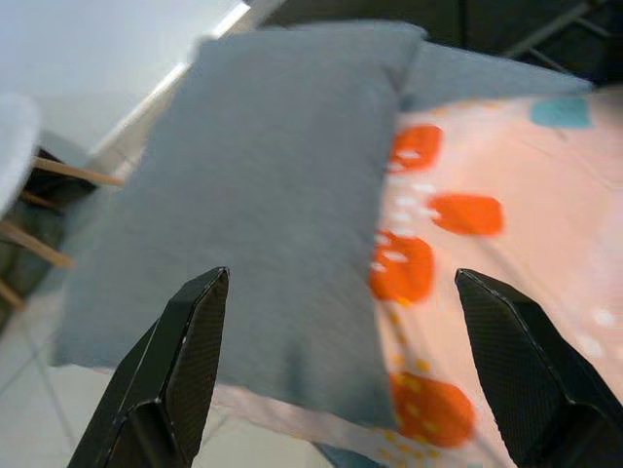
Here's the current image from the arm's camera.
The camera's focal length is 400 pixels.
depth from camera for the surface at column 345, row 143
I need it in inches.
13.1 in
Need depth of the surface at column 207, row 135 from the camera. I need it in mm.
350 mm
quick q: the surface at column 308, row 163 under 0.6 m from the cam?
yes
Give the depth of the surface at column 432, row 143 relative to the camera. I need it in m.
0.344 m
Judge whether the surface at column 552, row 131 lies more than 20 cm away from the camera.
yes
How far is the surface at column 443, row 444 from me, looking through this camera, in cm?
25.4 cm
